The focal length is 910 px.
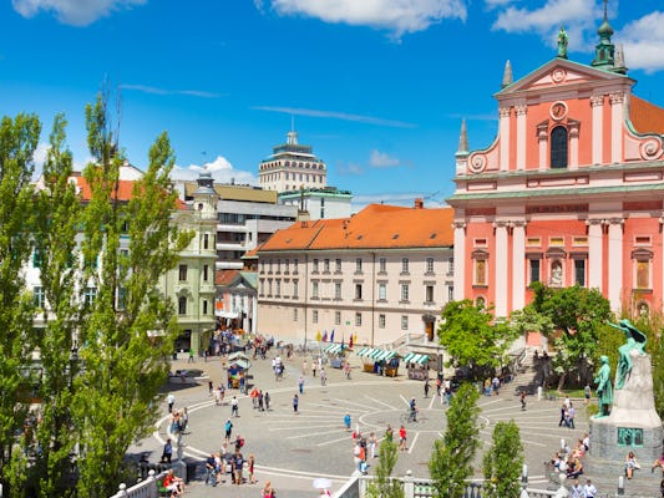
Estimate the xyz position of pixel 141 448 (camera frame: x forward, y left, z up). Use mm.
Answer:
(34141, 6998, -7371)

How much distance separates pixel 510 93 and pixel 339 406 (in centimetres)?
2239

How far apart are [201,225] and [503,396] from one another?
23.9 m

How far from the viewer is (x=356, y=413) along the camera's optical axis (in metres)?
40.9

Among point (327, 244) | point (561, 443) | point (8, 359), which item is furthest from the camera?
point (327, 244)

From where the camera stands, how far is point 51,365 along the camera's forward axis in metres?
25.4

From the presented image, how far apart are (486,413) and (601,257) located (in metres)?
14.9

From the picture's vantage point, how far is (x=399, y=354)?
54.7m

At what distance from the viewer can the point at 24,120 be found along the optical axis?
89.0 feet

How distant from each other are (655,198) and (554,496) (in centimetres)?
2943

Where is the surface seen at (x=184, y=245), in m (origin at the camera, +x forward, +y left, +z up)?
(27.30, 4.33, 0.09)

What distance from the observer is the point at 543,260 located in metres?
52.8

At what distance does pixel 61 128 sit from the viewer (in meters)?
27.0

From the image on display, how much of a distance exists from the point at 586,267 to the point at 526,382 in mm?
7906

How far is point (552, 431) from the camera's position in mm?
36411

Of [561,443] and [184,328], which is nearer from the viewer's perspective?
[561,443]

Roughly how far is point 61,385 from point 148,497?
4023mm

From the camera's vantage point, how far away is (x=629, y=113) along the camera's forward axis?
178 ft

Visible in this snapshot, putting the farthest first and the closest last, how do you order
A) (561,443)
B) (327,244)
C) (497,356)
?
1. (327,244)
2. (497,356)
3. (561,443)

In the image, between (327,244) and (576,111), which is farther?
(327,244)

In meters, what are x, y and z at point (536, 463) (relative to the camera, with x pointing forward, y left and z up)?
(30.57, -6.93, -7.29)

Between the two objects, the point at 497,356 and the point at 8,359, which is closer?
the point at 8,359

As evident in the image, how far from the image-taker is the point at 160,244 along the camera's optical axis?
88.7 ft
